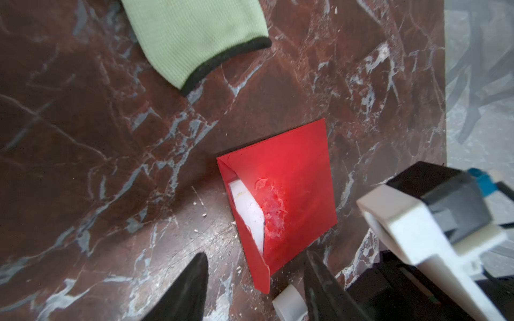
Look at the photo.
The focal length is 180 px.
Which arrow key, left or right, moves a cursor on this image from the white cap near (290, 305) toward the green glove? left
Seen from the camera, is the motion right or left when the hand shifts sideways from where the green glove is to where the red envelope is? right
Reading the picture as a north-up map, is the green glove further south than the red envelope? no
